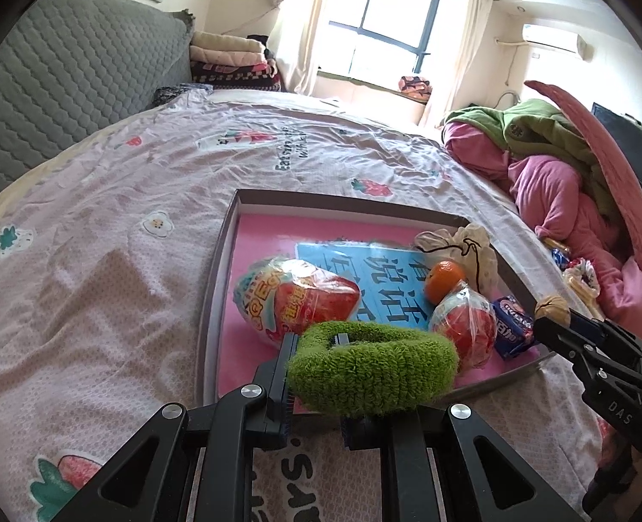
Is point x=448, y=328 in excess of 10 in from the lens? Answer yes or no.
No.

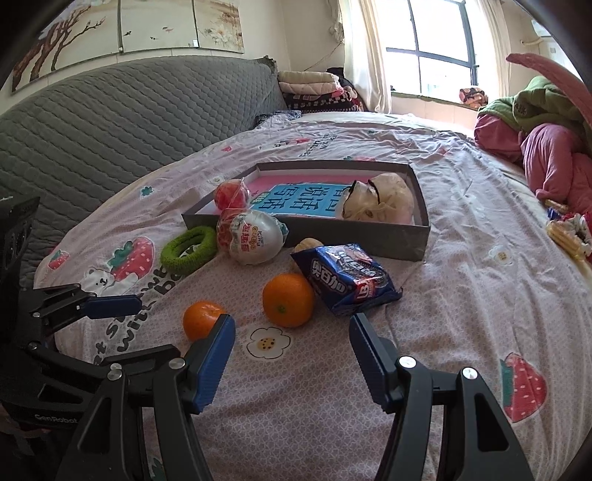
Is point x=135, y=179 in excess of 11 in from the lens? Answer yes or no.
Yes.

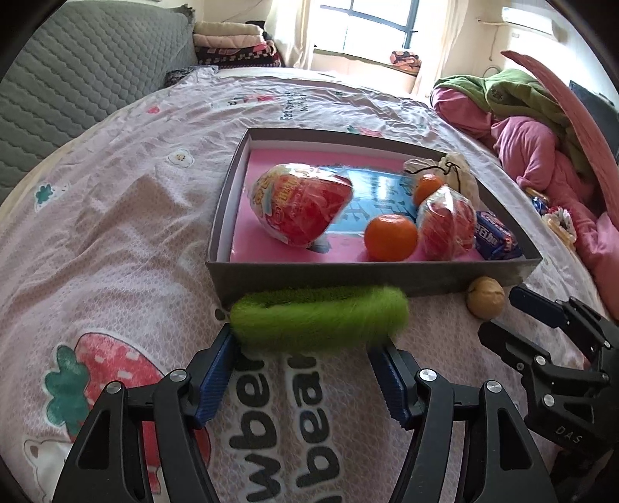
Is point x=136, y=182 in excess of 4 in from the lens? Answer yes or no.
Yes.

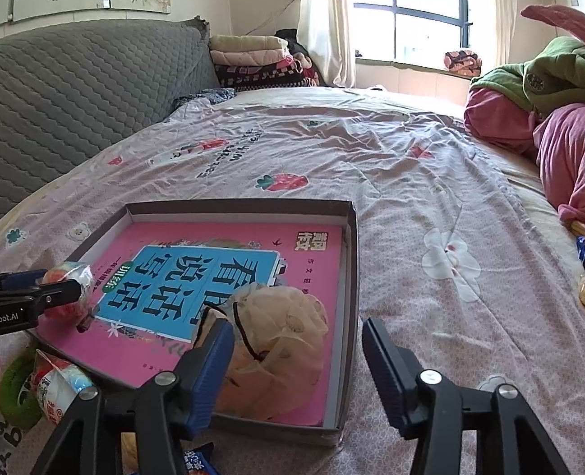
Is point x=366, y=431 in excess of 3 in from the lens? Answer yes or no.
Yes.

